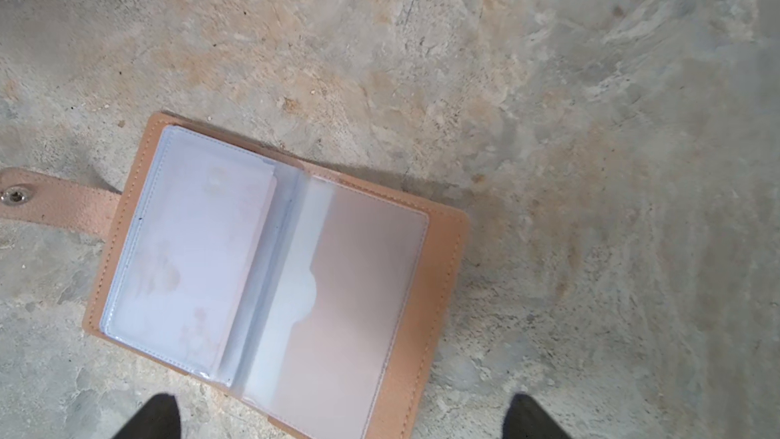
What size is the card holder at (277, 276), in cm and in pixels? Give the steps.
Real size ~ 16.3 cm
Opposite edges: (106, 244), (433, 353)
Size in the image = sqrt((433 - 106)**2 + (353 - 244)**2) = 345 px
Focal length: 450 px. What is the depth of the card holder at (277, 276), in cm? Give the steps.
Depth = focal length * real size / size in the image = 450 * 16.3 / 345 = 21.3 cm
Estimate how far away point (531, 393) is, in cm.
19.3
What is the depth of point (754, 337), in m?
0.184
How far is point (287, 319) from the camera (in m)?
0.209
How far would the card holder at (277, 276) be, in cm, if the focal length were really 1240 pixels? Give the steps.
Depth = focal length * real size / size in the image = 1240 * 16.3 / 345 = 58.6 cm
